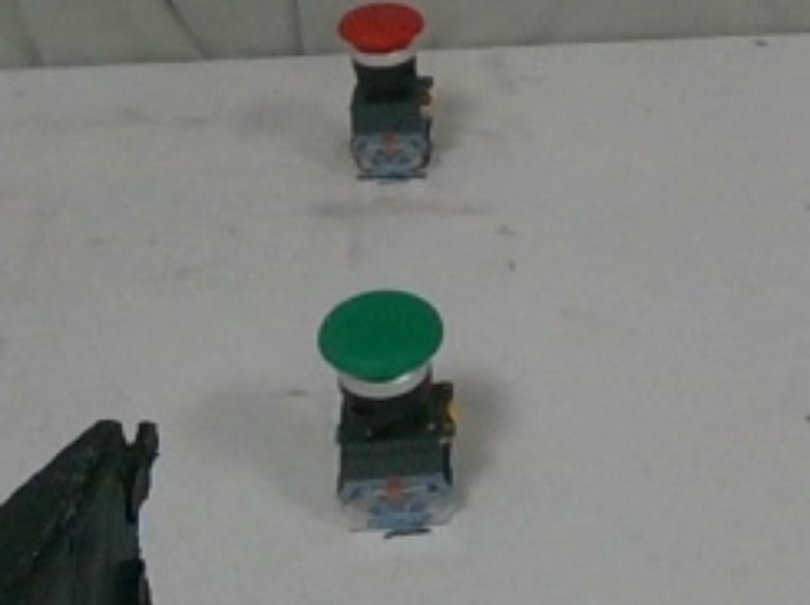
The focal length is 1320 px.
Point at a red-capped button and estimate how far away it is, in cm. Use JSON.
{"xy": [375, 31], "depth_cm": 58.2}
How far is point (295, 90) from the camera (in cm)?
68.5
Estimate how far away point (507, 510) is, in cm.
43.7
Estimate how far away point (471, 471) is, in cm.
45.4
